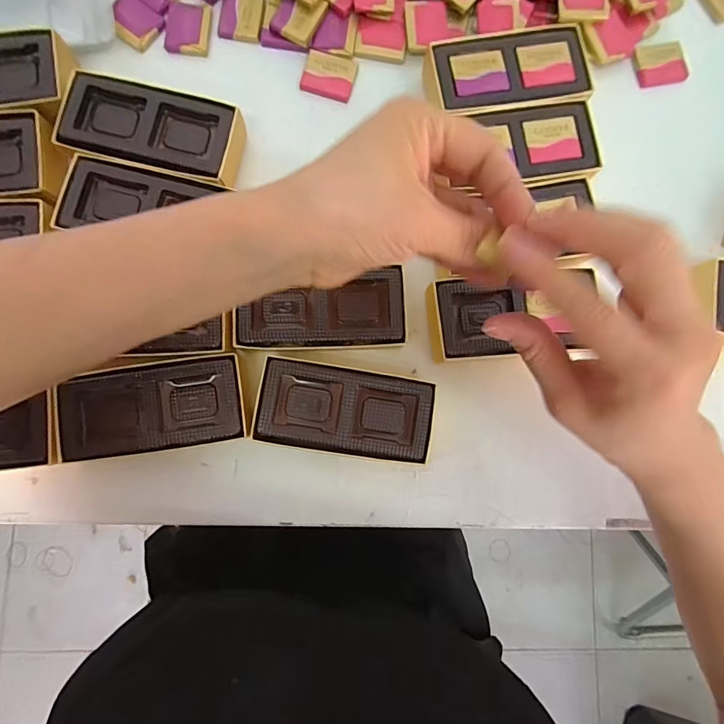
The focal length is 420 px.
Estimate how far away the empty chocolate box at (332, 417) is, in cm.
28.6
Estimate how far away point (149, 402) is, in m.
0.263
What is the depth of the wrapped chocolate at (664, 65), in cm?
33.8
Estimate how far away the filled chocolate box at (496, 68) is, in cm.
31.4
